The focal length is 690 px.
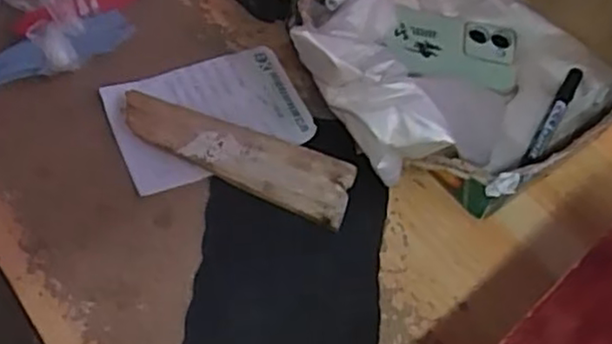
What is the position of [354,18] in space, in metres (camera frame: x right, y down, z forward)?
(0.048, -0.154, 0.695)

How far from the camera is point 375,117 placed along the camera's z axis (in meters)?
0.593

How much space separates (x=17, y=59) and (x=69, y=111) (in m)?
0.074

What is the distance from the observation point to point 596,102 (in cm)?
68.4

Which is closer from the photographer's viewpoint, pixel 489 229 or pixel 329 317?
pixel 329 317

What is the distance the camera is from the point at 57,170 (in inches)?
24.88

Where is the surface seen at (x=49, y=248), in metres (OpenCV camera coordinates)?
(-0.227, 0.068, 0.594)

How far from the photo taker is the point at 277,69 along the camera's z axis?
2.368 ft

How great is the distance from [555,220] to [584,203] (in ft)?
0.114

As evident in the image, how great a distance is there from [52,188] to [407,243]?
13.00 inches

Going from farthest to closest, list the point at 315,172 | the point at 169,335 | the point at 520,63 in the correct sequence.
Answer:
the point at 520,63 > the point at 315,172 > the point at 169,335

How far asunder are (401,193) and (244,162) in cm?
15.4

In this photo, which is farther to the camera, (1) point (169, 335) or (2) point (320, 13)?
(2) point (320, 13)

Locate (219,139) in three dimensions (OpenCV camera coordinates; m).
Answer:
(-0.082, -0.031, 0.648)

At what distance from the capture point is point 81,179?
0.631 m

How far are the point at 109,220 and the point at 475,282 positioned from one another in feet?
1.090

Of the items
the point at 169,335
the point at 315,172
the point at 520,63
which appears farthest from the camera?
the point at 520,63

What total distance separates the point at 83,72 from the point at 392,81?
12.35 inches

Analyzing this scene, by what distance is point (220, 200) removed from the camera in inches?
25.11

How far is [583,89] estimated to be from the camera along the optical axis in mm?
681

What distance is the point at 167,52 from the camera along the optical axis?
72.7cm

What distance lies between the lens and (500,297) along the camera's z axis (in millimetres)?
623

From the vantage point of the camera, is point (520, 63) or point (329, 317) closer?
point (329, 317)
